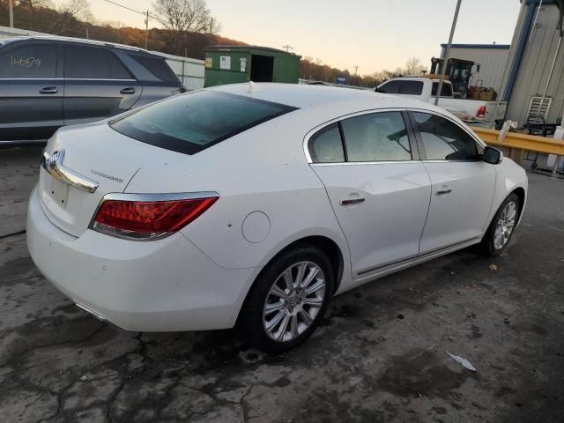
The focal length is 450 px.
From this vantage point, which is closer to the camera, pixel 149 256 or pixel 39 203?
pixel 149 256

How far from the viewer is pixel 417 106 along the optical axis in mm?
3543

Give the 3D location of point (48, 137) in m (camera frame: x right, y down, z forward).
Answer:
(-3.23, -1.03, 6.18)

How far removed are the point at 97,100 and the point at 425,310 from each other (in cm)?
541

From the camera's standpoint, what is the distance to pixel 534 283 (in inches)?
169

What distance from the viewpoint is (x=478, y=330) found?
10.9ft

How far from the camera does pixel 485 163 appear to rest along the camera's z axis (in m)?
4.09

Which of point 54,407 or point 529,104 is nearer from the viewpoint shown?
point 54,407

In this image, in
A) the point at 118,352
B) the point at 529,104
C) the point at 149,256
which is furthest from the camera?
the point at 529,104

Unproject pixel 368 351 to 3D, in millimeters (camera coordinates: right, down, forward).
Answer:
(564, 907, 2906)

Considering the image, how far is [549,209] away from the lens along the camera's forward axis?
7207mm

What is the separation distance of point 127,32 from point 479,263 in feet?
196

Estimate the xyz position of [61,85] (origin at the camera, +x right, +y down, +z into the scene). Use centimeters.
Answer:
(-303, -173, 615)

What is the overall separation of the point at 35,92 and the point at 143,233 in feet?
16.1

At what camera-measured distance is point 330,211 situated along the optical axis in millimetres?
2676

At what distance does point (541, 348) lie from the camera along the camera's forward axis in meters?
3.17

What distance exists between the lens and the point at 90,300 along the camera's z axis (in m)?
2.21

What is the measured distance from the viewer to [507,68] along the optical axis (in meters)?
15.1

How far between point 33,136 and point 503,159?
19.1 ft

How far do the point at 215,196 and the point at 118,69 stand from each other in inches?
215

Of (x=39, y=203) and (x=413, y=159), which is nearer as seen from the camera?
(x=39, y=203)

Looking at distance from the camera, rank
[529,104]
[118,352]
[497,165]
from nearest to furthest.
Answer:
[118,352], [497,165], [529,104]

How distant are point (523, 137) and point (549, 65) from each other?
9.52 metres
